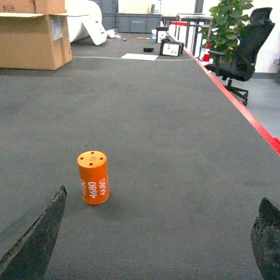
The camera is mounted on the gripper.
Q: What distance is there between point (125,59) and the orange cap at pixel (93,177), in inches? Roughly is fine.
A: 47 inches
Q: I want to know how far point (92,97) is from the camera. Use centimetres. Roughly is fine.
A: 85 centimetres
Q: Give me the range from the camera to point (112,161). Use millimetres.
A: 502 millimetres
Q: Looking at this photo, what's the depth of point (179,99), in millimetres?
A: 867 millimetres
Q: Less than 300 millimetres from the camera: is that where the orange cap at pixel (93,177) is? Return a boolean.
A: false
